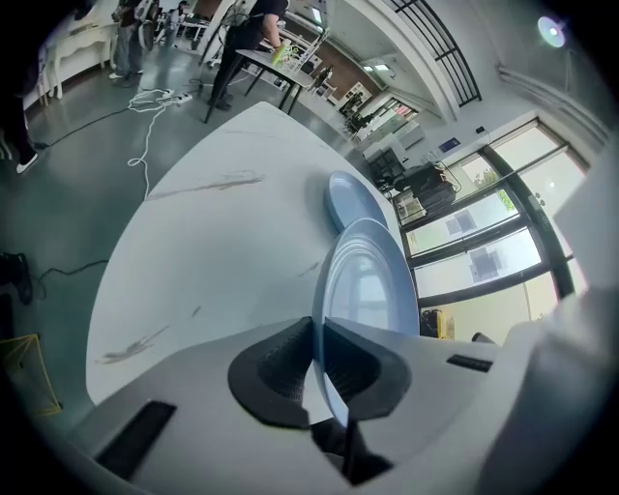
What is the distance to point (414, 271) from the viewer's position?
2489 millimetres

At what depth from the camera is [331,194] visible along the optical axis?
11.11 inches

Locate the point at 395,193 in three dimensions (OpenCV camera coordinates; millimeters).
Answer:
(2076, -1319, 3243)

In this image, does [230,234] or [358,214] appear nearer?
[230,234]

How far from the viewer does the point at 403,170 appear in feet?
9.334

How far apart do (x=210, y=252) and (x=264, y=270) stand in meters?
0.070

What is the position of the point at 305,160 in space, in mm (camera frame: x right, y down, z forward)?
(-16, -215, 331)

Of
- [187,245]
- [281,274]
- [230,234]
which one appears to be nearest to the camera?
[187,245]

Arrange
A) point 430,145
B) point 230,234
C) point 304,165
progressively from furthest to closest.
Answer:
1. point 430,145
2. point 304,165
3. point 230,234

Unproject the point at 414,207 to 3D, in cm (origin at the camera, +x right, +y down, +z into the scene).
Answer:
(238.7, -91.7, 293.9)

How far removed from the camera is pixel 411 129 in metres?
2.644

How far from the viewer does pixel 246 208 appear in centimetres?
19.7

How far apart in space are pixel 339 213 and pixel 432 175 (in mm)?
3106

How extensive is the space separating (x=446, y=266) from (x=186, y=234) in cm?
315.0

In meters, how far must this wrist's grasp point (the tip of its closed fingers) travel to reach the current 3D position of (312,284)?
0.113

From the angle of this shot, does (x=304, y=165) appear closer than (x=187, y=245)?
No

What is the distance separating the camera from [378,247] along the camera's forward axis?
18.9 centimetres

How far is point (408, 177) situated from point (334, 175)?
322.2 centimetres

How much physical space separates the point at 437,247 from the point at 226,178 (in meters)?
3.141

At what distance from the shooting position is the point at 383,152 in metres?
3.187

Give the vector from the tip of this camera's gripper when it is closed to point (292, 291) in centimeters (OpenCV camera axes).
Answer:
(-3.4, 0.9, 8.9)

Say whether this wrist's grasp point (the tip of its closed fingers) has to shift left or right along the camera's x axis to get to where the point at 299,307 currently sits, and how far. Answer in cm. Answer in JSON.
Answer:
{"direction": "left", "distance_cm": 2.5}

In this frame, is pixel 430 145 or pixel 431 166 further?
pixel 430 145

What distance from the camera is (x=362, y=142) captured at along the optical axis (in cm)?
396.5

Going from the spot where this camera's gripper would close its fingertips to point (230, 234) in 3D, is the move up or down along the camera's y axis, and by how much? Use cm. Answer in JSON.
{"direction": "up", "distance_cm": 6.9}

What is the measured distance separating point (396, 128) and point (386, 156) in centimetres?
98.4

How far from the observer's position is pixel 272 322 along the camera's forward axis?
16.7cm
